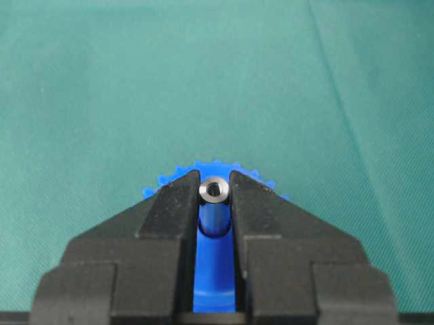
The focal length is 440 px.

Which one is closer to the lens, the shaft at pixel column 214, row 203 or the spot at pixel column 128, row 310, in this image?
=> spot at pixel column 128, row 310
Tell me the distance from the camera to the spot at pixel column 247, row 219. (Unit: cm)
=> 11.0
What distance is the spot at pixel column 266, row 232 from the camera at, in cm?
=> 9.9
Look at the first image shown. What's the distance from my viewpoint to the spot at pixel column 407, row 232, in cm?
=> 22.7
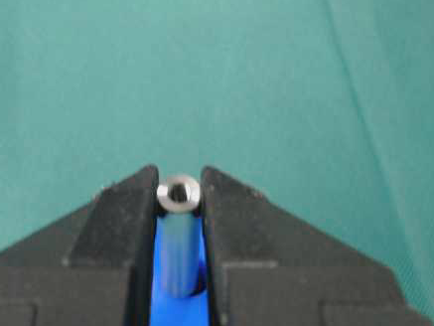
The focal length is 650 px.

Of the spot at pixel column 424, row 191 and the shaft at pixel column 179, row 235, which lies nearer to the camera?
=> shaft at pixel column 179, row 235
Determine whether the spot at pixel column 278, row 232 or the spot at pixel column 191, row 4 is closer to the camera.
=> spot at pixel column 278, row 232
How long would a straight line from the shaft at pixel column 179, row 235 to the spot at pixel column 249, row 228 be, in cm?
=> 4.1
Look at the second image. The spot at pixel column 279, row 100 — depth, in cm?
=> 29.6
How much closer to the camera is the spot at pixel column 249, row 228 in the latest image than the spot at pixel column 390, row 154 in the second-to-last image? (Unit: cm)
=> 14.1
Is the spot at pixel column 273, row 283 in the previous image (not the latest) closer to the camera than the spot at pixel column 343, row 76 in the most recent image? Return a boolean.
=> True
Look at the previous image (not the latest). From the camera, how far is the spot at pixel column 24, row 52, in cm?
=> 28.7
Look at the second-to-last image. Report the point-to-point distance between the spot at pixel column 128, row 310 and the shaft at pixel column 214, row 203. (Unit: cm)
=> 6.3
